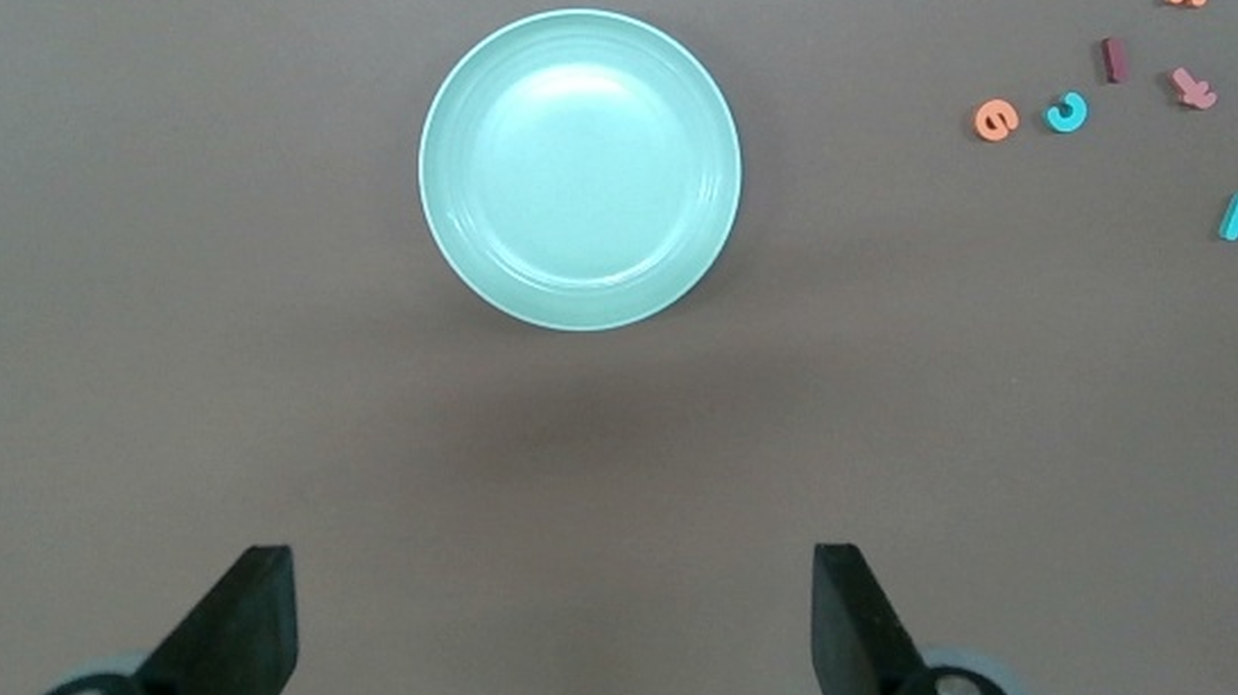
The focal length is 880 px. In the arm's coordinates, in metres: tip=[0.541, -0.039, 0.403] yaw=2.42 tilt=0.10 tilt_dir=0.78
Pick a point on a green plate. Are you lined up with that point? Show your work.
Green plate: pixel (582, 148)
Where the gripper would land: (599, 210)
Error right in the image ≈ -0.010 m
Error up in the image ≈ 0.040 m
Image right, in the arm's axes = (cos(yaw), sin(yaw)) = (cos(2.42), sin(2.42)) = (-0.751, 0.661)
Image up, in the arm's axes = (-sin(yaw), cos(yaw)) = (-0.661, -0.751)
Move = error right · image right + error up · image up = -0.010 · (-0.751, 0.661) + 0.040 · (-0.661, -0.751) = (-0.019, -0.037) m
Goal = tip + move = (0.541, -0.039) + (-0.019, -0.037) = (0.522, -0.076) m
Distance to move = √((-0.019)² + (-0.037)²) = 0.042 m
Lined up (within 0.02 m)? 0.042 ≥ 0.02, so no
